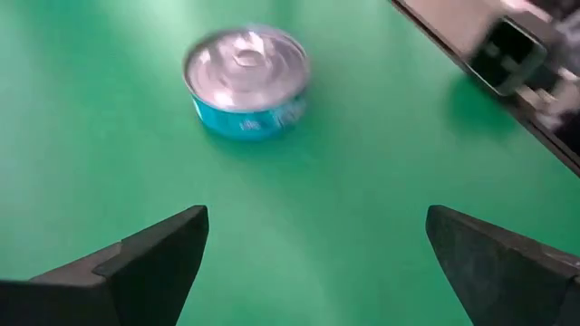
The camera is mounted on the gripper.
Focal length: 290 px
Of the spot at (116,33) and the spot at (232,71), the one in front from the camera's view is the spot at (232,71).
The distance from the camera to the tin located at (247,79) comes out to 0.194 m.
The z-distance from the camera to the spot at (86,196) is 0.181 m.
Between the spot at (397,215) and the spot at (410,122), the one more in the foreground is the spot at (397,215).
